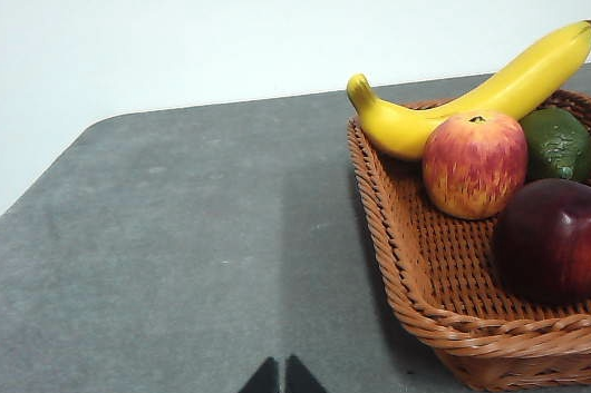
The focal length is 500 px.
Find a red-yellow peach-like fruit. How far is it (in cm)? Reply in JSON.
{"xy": [474, 164], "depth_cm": 33.0}
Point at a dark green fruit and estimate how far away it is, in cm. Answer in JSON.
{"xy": [555, 144], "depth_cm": 35.3}
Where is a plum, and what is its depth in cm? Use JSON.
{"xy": [555, 238], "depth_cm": 25.6}
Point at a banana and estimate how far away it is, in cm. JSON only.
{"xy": [477, 92], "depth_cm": 39.6}
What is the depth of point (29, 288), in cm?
37.2
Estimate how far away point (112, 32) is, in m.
0.66
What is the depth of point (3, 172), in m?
0.75
